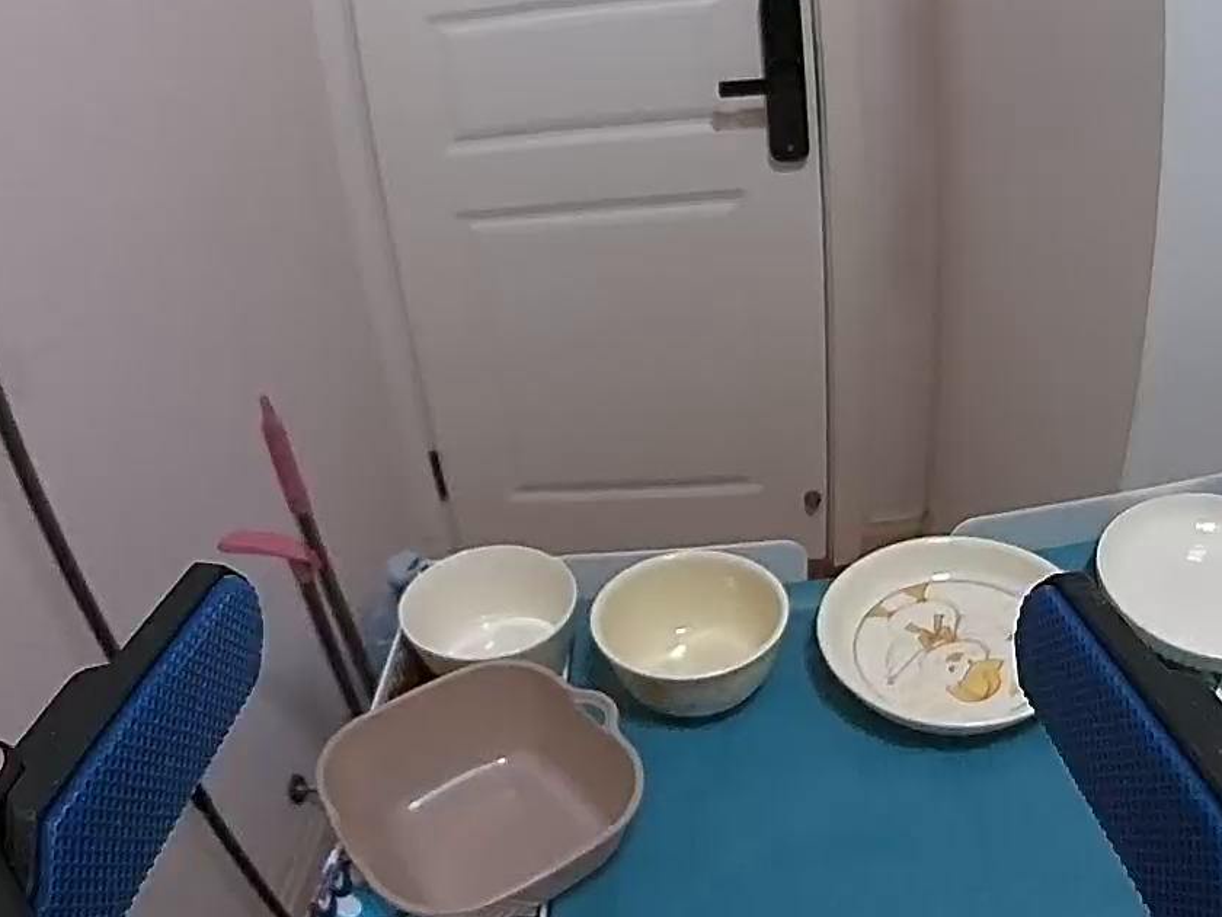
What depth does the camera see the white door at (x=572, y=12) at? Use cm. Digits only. 131.9
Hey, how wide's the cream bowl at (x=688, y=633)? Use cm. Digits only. 13.0
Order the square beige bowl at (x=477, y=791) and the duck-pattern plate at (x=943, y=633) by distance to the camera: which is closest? square beige bowl
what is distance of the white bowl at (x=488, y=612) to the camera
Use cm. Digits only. 60.8
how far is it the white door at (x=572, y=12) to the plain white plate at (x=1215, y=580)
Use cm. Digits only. 116.4
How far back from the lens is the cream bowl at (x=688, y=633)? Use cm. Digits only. 58.7
